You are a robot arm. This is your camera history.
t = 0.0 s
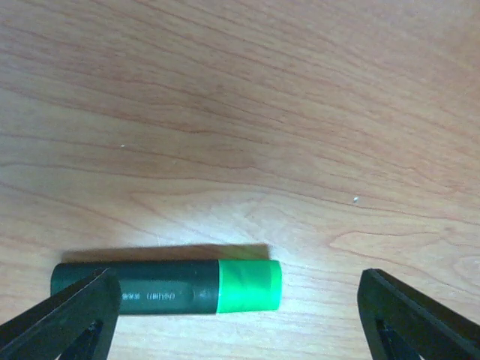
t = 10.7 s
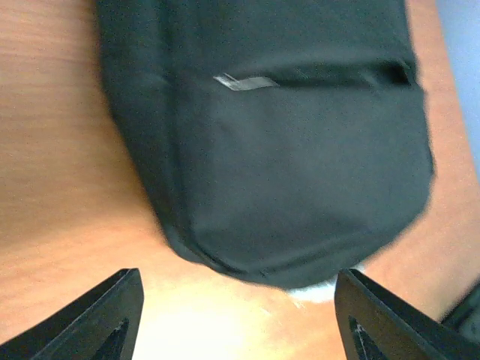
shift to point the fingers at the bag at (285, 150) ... right: 27mm, up: 16mm
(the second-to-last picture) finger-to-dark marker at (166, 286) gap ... 54mm
